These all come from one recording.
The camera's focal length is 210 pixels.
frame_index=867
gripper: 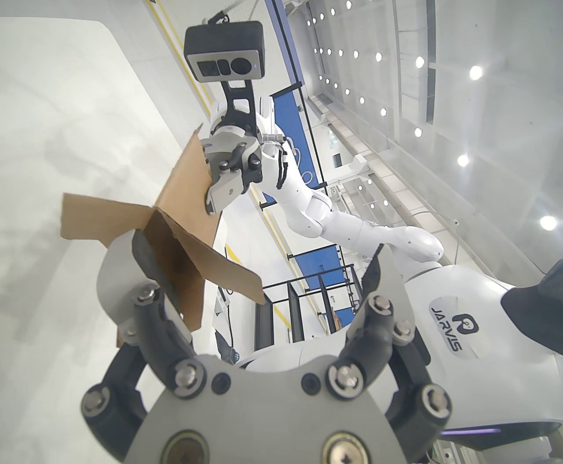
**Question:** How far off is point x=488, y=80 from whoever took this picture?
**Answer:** 2.49 meters

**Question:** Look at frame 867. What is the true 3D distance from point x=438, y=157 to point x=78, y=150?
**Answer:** 5.17 meters

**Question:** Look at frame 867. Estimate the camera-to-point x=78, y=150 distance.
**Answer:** 0.29 meters

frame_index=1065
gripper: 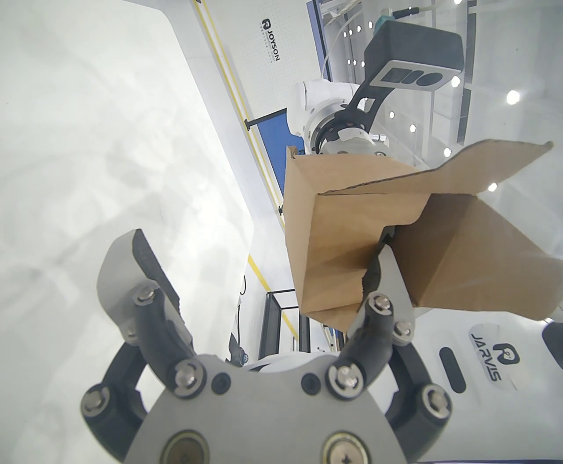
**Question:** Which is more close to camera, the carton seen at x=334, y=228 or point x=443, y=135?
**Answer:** The carton seen at x=334, y=228

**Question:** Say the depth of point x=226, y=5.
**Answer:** 2.08 meters

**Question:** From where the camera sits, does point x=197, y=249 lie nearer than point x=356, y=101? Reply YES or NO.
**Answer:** NO

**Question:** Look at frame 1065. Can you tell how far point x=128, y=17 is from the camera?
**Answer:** 0.30 meters

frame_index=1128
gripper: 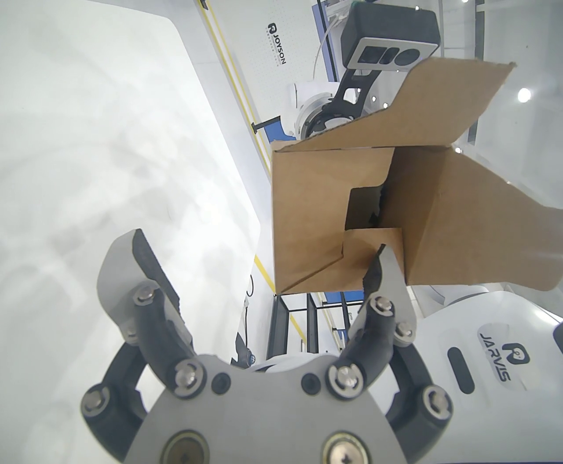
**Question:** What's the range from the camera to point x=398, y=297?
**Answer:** 0.09 meters

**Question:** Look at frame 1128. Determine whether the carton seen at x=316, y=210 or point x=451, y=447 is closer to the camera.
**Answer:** The carton seen at x=316, y=210

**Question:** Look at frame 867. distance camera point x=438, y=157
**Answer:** 3.84 meters

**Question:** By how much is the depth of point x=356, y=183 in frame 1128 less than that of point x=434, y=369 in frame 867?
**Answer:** 0.20 meters

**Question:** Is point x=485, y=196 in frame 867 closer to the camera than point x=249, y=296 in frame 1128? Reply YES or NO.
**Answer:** NO

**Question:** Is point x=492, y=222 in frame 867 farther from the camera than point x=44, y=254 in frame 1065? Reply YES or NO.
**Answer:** YES

